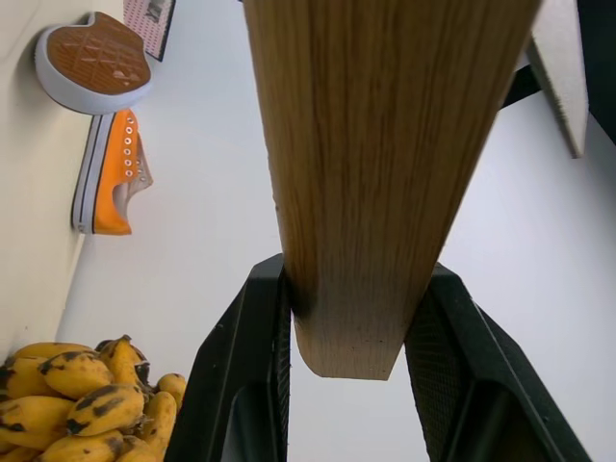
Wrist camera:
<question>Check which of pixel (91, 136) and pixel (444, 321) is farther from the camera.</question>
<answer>Pixel (91, 136)</answer>
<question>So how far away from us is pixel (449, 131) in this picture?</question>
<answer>Approx. 5.1cm</answer>
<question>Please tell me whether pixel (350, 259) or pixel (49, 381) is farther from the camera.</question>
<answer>Pixel (49, 381)</answer>
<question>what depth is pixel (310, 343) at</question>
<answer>Approx. 9.8cm</answer>
